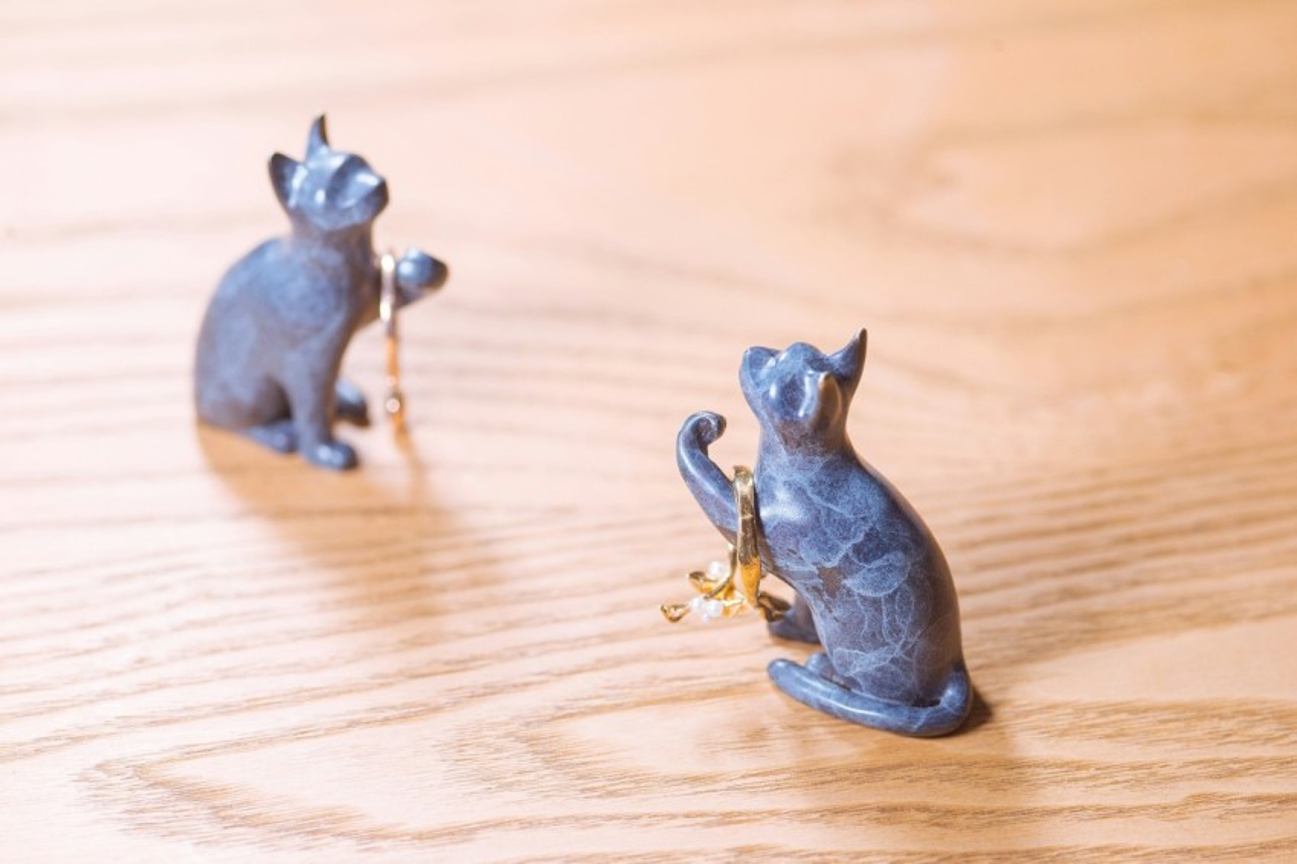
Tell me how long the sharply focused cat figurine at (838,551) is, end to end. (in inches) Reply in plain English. Measured along its longest side, the sharply focused cat figurine at (838,551) is about 1.8 inches.
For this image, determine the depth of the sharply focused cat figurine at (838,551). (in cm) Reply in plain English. The range from the camera to the sharply focused cat figurine at (838,551) is 28.1 centimetres.
